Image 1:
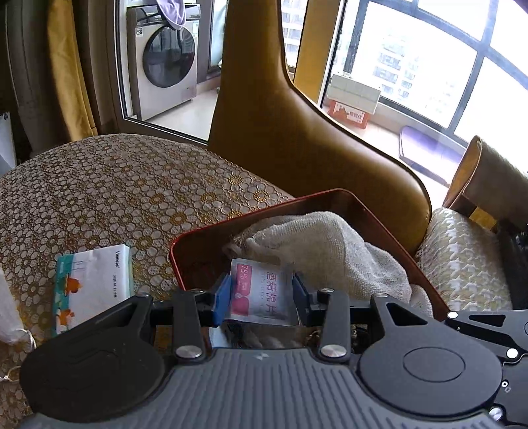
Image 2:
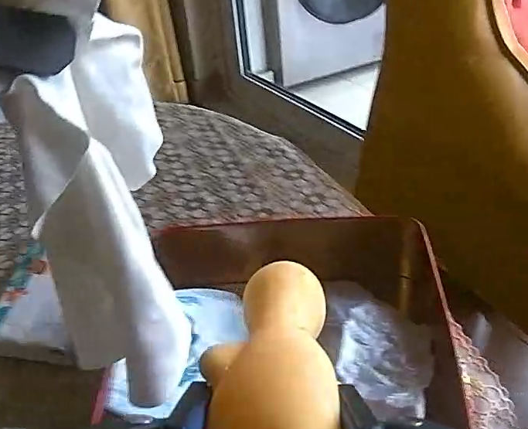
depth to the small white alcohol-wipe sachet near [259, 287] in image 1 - 0.146 m
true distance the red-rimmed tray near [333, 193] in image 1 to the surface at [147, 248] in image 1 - 0.194 m
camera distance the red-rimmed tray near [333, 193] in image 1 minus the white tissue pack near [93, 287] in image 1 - 0.056 m
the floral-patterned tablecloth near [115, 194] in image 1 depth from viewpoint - 0.281 m
